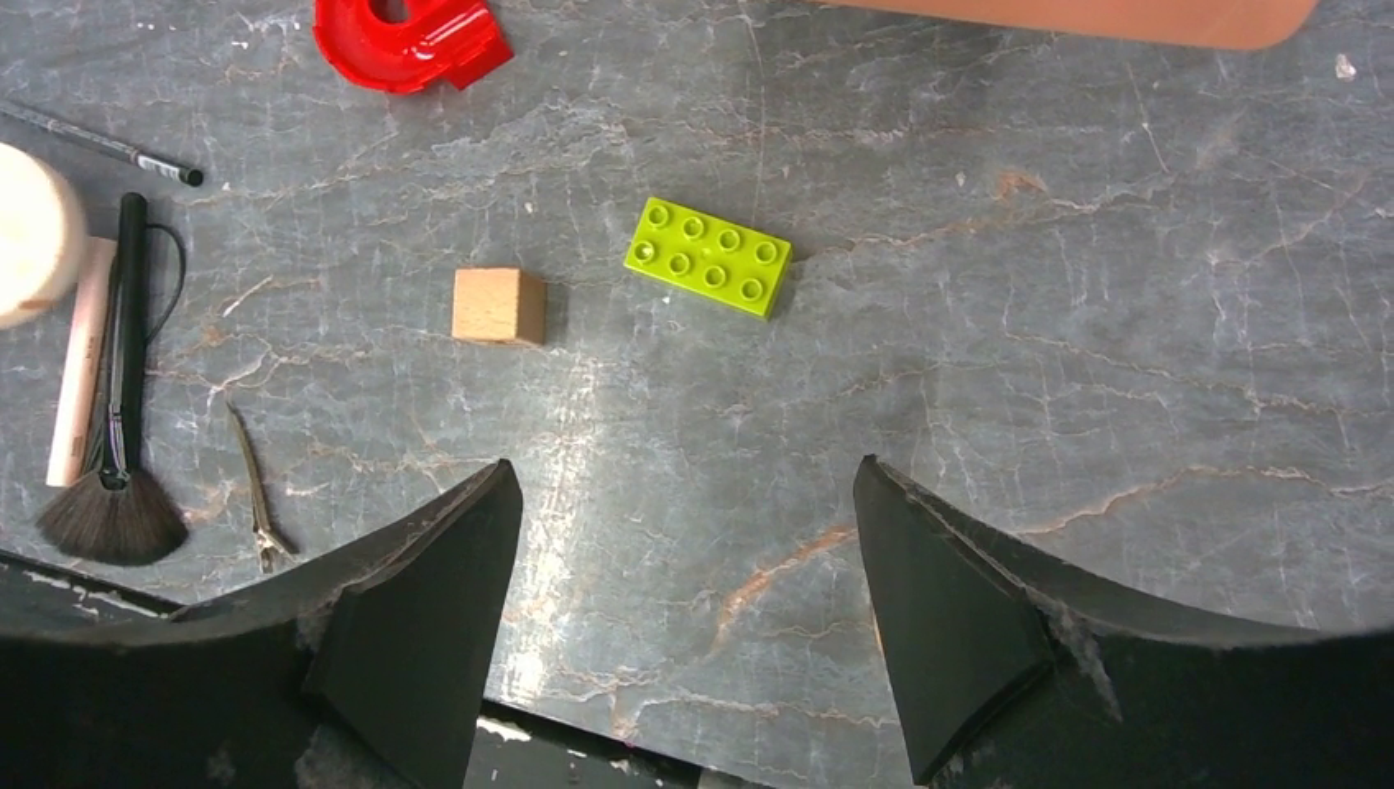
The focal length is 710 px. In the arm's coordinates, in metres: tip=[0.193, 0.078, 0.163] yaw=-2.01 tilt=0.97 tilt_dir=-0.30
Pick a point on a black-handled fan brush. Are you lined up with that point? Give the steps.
Black-handled fan brush: pixel (109, 521)
Spot straight below the gripper: (763, 461)
Error right in the image: about -0.329 m
Error up in the image: about -0.032 m
Image right, in the arm's axes = (cos(yaw), sin(yaw)) = (cos(-2.01), sin(-2.01)) = (-0.425, -0.905)
Image up, in the arm's axes = (-sin(yaw), cos(yaw)) = (0.905, -0.425)
Move = error right * image right + error up * image up = -0.329 * (-0.425, -0.905) + (-0.032) * (0.905, -0.425) = (0.111, 0.311) m
Target = tip + move = (0.193, 0.078) + (0.111, 0.311) = (0.304, 0.389) m
Length of the move = sqrt(0.111^2 + 0.311^2) = 0.330 m
Lined up (within 0.02 m)? 0.330 >= 0.02, so no
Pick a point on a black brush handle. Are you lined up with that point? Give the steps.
Black brush handle: pixel (132, 245)
Spot straight below the gripper: (763, 461)
Error right in the image: about -0.318 m
Error up in the image: about 0.108 m
Image right, in the arm's axes = (cos(yaw), sin(yaw)) = (cos(-2.01), sin(-2.01)) = (-0.425, -0.905)
Image up, in the arm's axes = (-sin(yaw), cos(yaw)) = (0.905, -0.425)
Move = error right * image right + error up * image up = -0.318 * (-0.425, -0.905) + 0.108 * (0.905, -0.425) = (0.233, 0.242) m
Target = tip + move = (0.193, 0.078) + (0.233, 0.242) = (0.426, 0.320) m
Length of the move = sqrt(0.233^2 + 0.242^2) = 0.336 m
Lined up (within 0.02 m)? 0.336 >= 0.02, so no
